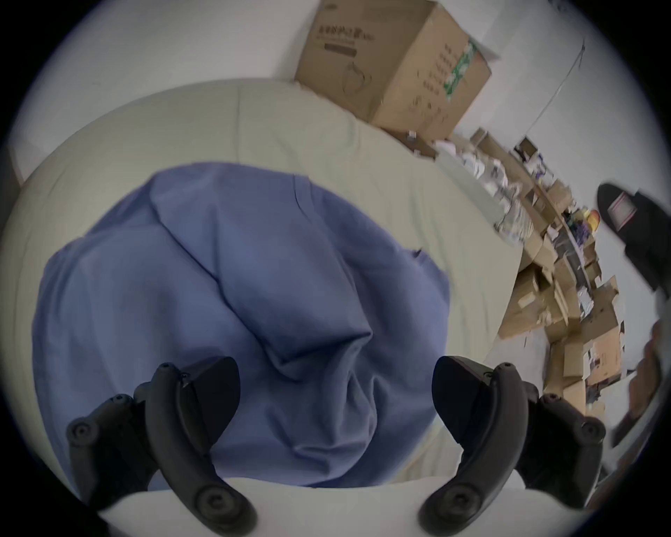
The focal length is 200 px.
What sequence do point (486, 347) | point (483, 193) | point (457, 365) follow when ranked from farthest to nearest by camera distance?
point (483, 193) > point (486, 347) > point (457, 365)

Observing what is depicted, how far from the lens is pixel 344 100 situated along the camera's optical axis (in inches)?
20.49

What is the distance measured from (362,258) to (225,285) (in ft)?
0.401

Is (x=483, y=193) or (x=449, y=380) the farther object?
(x=483, y=193)

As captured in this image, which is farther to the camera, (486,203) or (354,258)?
(486,203)

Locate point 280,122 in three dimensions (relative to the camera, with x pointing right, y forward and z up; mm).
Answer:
(-113, 321, 297)

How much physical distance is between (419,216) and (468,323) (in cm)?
18.3

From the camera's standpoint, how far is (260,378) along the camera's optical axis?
0.115 meters

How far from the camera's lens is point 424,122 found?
56.9 centimetres

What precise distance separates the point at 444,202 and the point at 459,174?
0.232 metres

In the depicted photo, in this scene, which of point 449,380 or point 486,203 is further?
point 486,203

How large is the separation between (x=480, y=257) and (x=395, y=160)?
10.94 inches

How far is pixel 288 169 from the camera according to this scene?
24.6 cm

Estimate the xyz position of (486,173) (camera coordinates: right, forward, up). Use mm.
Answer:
(476, 461, 304)

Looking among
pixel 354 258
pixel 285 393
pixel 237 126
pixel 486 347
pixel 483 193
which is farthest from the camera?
pixel 483 193

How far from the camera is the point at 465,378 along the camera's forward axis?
61 mm

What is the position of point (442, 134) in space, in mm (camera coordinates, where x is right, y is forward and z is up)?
(483, 680, 612)

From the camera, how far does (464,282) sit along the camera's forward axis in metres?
0.267

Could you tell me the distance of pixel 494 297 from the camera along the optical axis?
0.288m

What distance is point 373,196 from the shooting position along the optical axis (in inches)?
11.04

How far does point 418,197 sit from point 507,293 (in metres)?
0.286

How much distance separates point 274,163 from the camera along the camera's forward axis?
0.244 metres

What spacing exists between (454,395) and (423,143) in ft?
2.630
